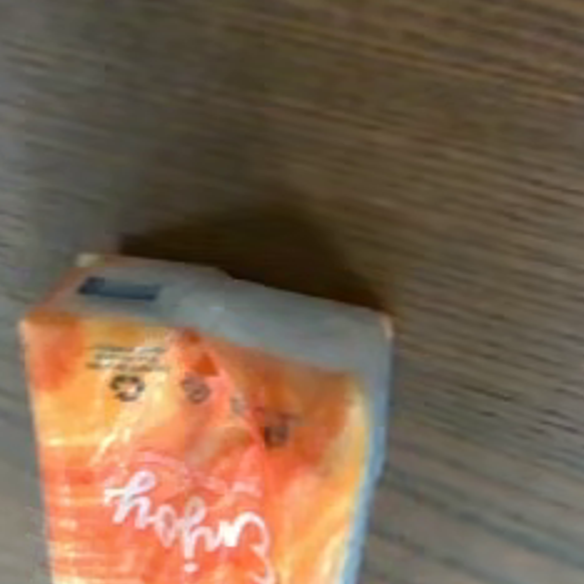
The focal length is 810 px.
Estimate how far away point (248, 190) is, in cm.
12.1
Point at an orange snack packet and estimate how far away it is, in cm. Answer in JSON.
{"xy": [205, 375], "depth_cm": 11.0}
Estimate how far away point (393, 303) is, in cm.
12.4
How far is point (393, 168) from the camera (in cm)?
11.3
